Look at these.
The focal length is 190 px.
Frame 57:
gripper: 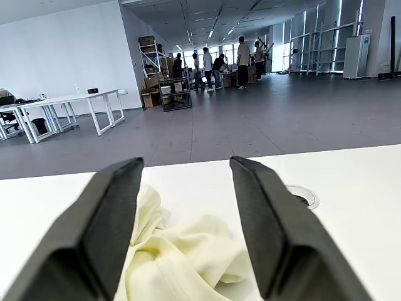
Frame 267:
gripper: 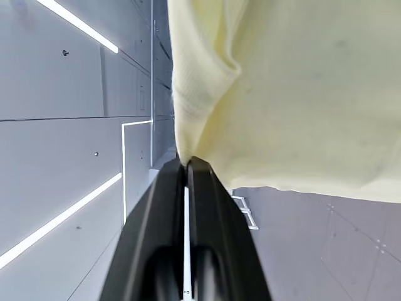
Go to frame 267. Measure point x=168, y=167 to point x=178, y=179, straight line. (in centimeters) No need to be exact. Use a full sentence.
Point x=178, y=179 lies at a distance from point x=168, y=167 of about 1 cm.

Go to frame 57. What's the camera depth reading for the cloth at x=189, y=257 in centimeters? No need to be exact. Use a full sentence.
The image puts the cloth at x=189, y=257 at a depth of 22 cm.

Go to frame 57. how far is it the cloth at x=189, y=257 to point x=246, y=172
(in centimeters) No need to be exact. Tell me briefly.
From the cloth at x=189, y=257 to point x=246, y=172 it is 18 cm.

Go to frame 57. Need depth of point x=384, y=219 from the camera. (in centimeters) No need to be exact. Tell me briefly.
In camera coordinates, point x=384, y=219 has a depth of 26 cm.

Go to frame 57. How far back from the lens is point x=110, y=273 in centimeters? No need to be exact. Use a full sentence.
The estimated depth of point x=110, y=273 from the camera is 6 cm.

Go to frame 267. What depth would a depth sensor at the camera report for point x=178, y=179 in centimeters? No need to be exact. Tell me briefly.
The scene depth at point x=178, y=179 is 7 cm.

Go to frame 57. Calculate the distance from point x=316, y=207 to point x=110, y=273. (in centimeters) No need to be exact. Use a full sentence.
Measured in 3D, the distance from point x=316, y=207 to point x=110, y=273 is 32 cm.

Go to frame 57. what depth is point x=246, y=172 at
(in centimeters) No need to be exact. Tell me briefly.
Point x=246, y=172 sits 8 cm from the camera.

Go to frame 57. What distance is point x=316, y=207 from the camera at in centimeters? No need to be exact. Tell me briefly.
Point x=316, y=207 lies at roughly 30 cm from the camera.

